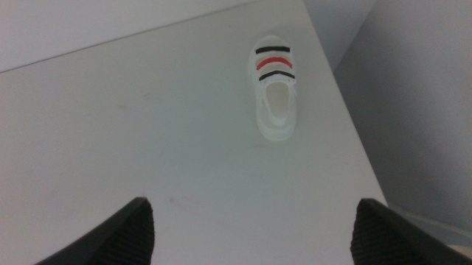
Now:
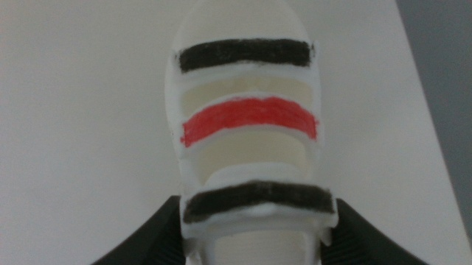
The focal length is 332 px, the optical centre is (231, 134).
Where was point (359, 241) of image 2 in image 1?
on the gripper
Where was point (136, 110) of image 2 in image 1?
[236, 81]
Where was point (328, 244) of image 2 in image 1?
on the gripper
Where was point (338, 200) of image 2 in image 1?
on the gripper
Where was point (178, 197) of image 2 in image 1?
on the gripper
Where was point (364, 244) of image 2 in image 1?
on the gripper
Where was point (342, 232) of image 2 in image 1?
on the gripper
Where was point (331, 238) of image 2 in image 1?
on the gripper
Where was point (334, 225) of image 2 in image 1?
on the gripper
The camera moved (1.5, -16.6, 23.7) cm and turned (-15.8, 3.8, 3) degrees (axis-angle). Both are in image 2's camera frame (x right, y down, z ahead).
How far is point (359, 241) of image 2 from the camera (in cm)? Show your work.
In image 1: it moves with the camera, so can't triangulate
Depth by eye ≈ 8.6 cm
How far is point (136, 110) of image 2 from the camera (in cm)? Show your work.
In image 1: (236, 81)
Lens distortion: small
Without the rotation = (236, 81) rotated by (15.8, -3.8, -3) degrees = (208, -20)
Shift in y = -20 − 110 = -130 px
Pixels from centre = -20 − 134 = -154 px
Depth = (focal length × move down − pixels from centre × move ahead) / shift = (332 × (-16.6) − (-154) × 23.7) / (-130) = (-5511.2 − (-3649.8)) / (-130) = -1861.4 / (-130) = 14.3 cm
